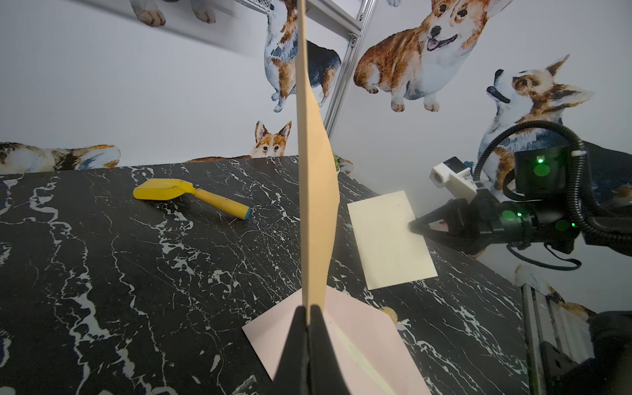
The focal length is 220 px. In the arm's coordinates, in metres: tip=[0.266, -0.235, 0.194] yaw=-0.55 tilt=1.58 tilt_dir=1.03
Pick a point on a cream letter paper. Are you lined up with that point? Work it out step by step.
Cream letter paper: pixel (386, 239)
Going straight down, the gripper lands at: (309, 317)
Error right in the image ~ 0.156 m
Error up in the image ~ 0.222 m
Image right, in the arm's axes = (cos(yaw), sin(yaw)) = (cos(-0.55), sin(-0.55)) = (0.853, -0.523)
Image up, in the arm's axes = (-sin(yaw), cos(yaw)) = (0.523, 0.853)
Move = error right * image right + error up * image up = 0.156 * (0.853, -0.523) + 0.222 * (0.523, 0.853) = (0.249, 0.108) m
Target = tip + move = (0.266, -0.235) + (0.249, 0.108) = (0.515, -0.127) m
Length of the move = sqrt(0.249**2 + 0.108**2) = 0.271 m
Lined up (within 0.02 m)? 0.271 >= 0.02, so no
